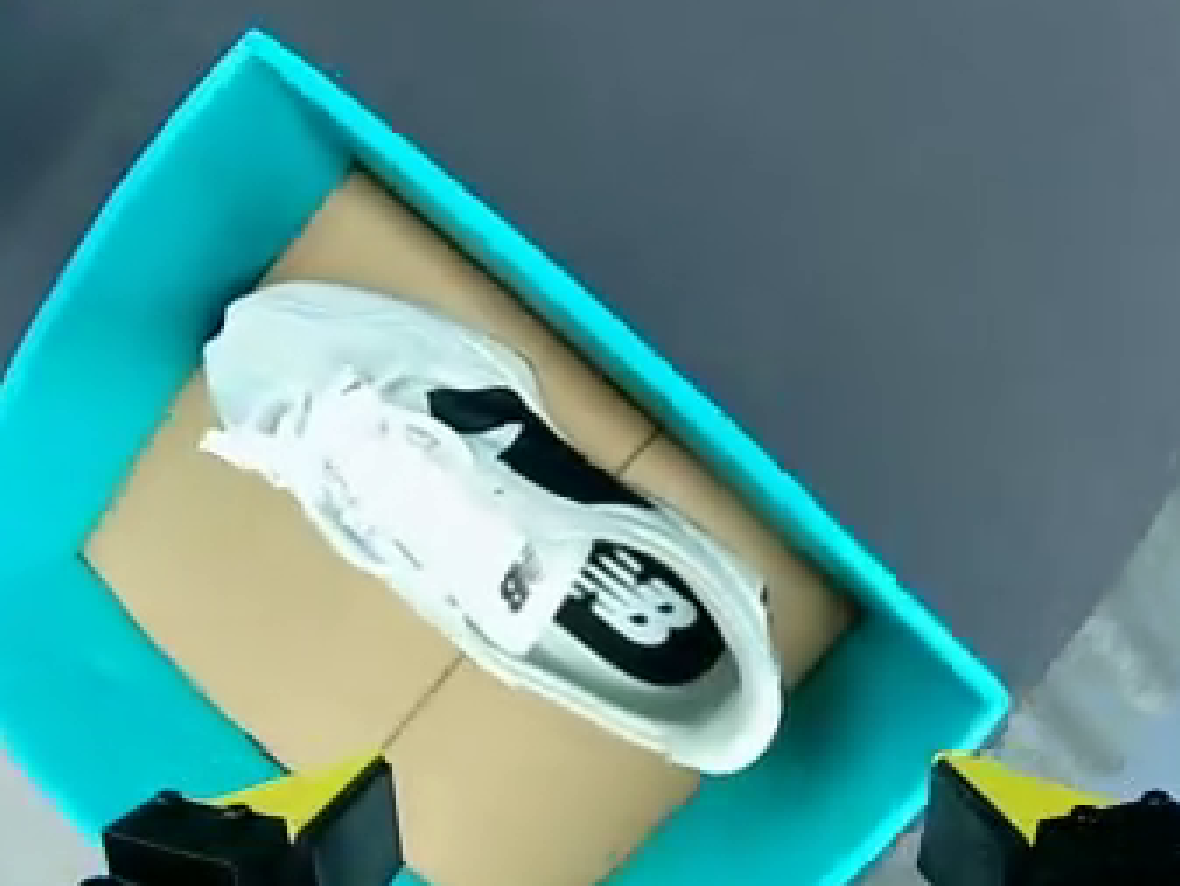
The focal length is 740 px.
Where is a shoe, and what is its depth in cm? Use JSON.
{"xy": [404, 425], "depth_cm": 25.8}
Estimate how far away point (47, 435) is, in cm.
23.8
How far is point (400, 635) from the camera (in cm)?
35.7
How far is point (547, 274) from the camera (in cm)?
21.7
